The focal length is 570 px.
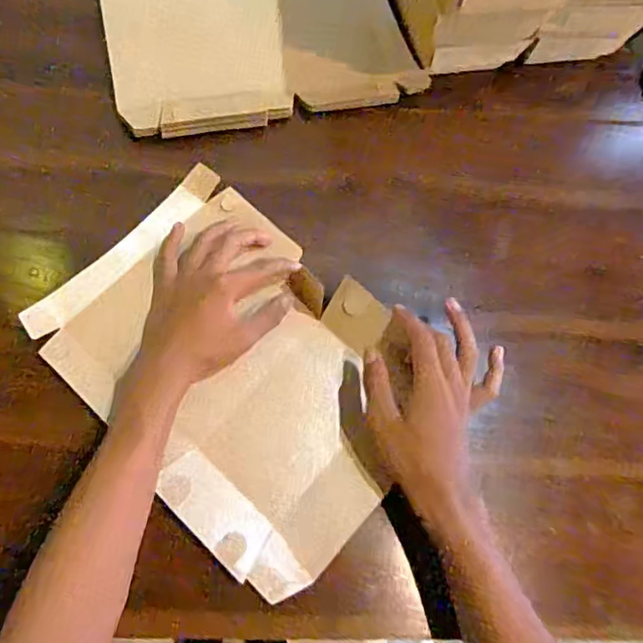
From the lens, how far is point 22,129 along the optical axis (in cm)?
50.6

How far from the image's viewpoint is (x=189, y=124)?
0.56 meters

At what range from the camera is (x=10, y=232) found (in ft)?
1.59

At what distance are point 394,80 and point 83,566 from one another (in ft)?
1.81

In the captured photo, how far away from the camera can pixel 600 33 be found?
0.64m

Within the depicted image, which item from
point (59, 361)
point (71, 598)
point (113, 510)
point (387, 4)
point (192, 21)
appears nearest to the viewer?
point (71, 598)

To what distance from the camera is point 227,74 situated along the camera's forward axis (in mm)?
575

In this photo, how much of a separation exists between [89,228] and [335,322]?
0.26 metres

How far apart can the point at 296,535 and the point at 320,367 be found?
14.3 cm

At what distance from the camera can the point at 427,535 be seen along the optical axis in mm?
476

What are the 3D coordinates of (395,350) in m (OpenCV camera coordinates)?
(0.059, 0.024, 0.515)

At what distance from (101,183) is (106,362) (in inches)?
7.33

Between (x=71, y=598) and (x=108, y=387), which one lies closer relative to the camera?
(x=71, y=598)

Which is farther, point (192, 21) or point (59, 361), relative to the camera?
point (192, 21)

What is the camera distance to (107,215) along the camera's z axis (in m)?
0.54

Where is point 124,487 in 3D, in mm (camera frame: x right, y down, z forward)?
(-144, 119, 394)

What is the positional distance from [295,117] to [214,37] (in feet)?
0.40

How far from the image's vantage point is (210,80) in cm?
56.9

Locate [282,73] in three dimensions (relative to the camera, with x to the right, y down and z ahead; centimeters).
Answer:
(-4.6, -26.6, 60.2)

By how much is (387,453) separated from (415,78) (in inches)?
15.65

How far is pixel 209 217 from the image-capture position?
0.54 m

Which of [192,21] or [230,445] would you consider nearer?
[230,445]

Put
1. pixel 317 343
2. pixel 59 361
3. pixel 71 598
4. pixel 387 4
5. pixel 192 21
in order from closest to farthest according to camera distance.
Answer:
1. pixel 71 598
2. pixel 59 361
3. pixel 317 343
4. pixel 192 21
5. pixel 387 4
